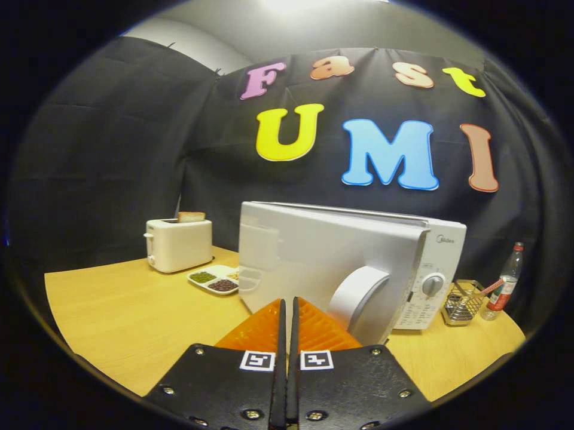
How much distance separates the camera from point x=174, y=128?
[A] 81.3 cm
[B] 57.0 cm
[A] 81.3 cm
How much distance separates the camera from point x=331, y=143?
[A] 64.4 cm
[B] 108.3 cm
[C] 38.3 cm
[A] 64.4 cm
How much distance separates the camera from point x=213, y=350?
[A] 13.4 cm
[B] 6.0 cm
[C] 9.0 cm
[B] 6.0 cm
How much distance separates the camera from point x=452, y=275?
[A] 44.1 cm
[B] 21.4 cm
[B] 21.4 cm
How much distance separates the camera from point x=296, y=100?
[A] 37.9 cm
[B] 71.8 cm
[B] 71.8 cm
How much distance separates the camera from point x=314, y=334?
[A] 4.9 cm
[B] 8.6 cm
[B] 8.6 cm
